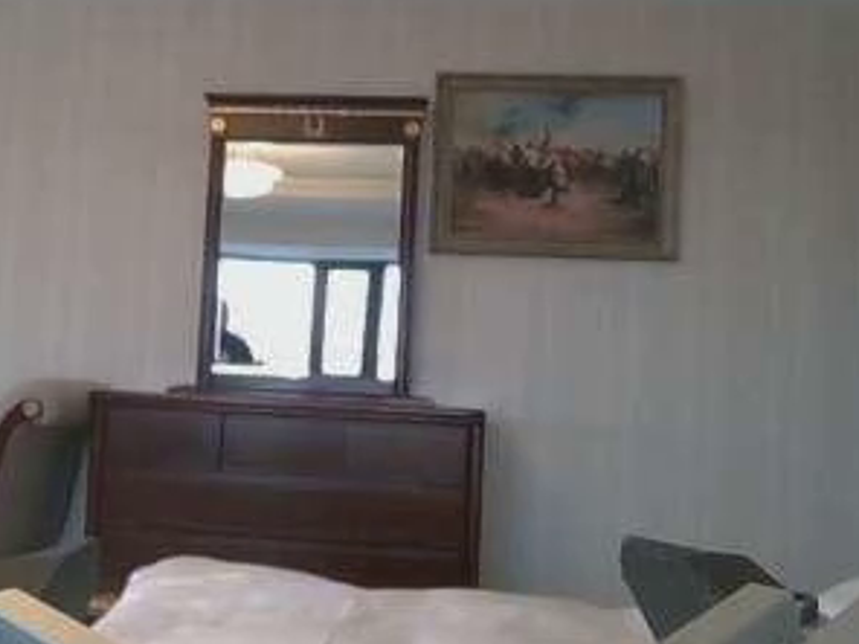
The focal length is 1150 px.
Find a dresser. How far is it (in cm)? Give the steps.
Pixel: (358, 488)
Endpoints: (91, 490), (480, 490)
Apparent size = 480 - 91 = 389 px
Actual size: about 113.3 cm
Depth = focal length * actual size / apparent size = 1150 * 113.3 / 389 = 334.9 cm
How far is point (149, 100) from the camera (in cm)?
391.8
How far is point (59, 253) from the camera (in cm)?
390.9
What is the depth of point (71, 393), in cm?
330.1
